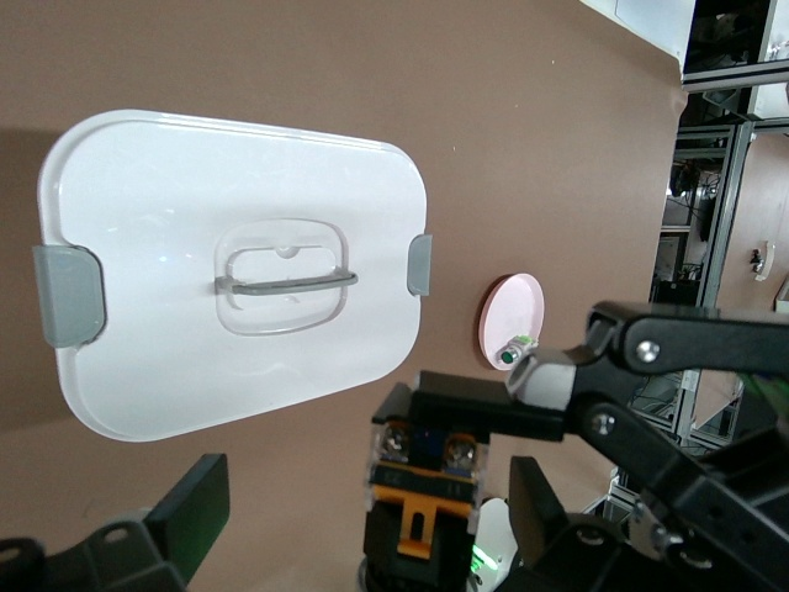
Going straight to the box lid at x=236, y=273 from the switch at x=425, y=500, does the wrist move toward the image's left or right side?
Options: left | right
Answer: left
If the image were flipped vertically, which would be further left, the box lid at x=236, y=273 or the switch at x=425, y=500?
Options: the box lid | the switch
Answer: the box lid
